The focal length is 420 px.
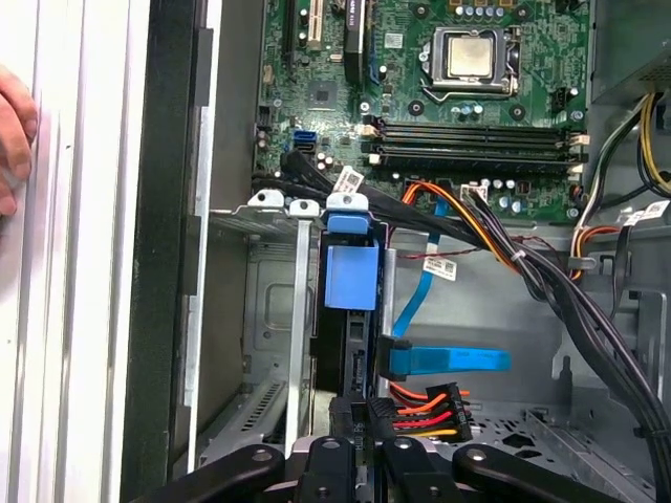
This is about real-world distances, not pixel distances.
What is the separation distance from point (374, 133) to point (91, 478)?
1.187 feet

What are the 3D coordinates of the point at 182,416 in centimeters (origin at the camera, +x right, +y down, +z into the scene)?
(-6.1, 6.4, 16.7)

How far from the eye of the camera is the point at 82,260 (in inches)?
13.68

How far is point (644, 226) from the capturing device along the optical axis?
0.232 meters

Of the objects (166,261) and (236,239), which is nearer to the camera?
(166,261)

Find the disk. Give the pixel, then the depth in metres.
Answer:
[351, 315], 0.178 metres

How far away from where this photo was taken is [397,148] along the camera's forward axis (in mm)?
304

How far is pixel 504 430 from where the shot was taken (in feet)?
0.957

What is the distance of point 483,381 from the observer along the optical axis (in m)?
0.326

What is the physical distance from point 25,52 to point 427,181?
35.7cm

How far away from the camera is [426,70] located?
0.312m

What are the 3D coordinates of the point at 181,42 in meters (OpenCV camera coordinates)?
(-0.060, -0.085, 0.162)

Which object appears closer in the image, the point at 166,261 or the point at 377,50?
the point at 166,261

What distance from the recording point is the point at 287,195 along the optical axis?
10.86 inches

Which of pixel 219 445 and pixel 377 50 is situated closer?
pixel 219 445

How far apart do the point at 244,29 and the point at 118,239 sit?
0.196m

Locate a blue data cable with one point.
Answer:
(451, 362)

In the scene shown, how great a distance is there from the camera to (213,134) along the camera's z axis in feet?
0.551

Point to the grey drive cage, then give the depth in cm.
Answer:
(267, 304), 33.1 cm

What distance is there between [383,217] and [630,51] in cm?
20.4
